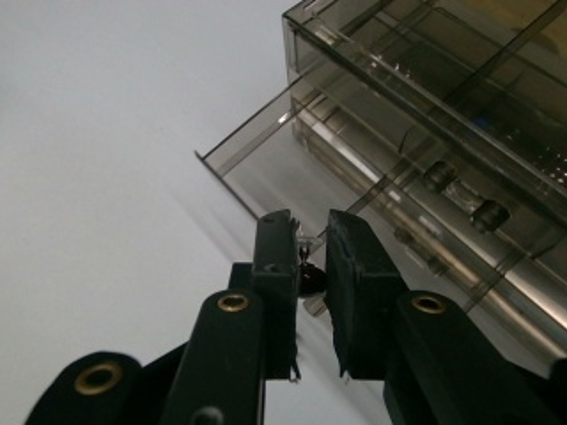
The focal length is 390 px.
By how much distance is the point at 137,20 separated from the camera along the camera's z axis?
339 millimetres

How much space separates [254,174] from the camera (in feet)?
0.88

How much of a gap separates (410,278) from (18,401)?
0.807 ft

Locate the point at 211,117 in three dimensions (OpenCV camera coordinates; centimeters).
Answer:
(-5.5, -7.2, 29.0)

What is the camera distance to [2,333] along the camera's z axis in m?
0.24

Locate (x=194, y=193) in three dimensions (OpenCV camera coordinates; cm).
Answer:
(-6.3, -1.3, 26.7)

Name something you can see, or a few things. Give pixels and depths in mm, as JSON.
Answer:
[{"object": "low drawer", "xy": [263, 163], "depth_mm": 271}]

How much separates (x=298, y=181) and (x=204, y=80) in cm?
11.9

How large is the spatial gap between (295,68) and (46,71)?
248mm

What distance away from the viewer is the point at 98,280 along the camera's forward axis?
249 mm

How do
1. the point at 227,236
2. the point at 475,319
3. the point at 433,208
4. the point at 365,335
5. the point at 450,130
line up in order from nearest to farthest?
the point at 365,335 → the point at 450,130 → the point at 433,208 → the point at 475,319 → the point at 227,236

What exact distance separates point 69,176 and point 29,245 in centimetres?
5.7

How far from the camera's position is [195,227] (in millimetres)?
257

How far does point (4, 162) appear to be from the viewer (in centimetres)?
29.3

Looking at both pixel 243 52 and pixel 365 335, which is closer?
pixel 365 335

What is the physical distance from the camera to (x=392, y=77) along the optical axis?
16.3cm

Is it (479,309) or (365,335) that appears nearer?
(365,335)

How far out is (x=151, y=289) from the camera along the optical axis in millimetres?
243
